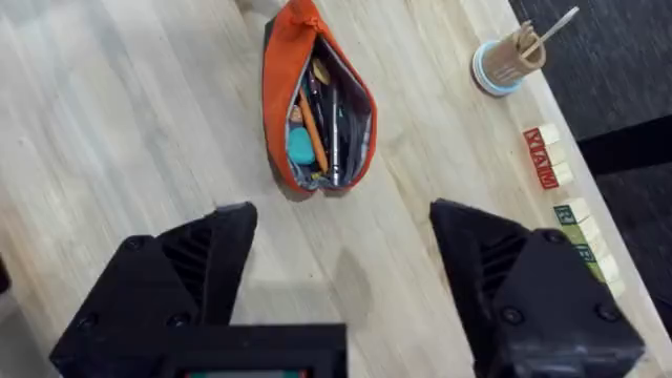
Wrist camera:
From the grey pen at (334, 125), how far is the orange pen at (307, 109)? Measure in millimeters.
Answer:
35 millimetres.
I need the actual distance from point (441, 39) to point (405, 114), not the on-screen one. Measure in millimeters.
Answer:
134 millimetres.
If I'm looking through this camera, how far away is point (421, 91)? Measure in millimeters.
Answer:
531 millimetres.
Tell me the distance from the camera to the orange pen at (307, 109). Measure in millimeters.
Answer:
430 millimetres.
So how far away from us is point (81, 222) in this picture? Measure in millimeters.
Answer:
389 millimetres.
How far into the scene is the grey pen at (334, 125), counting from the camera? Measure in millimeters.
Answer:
437 millimetres.
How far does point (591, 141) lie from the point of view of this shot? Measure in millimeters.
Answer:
1449 millimetres.
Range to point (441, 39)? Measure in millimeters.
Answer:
554 millimetres.
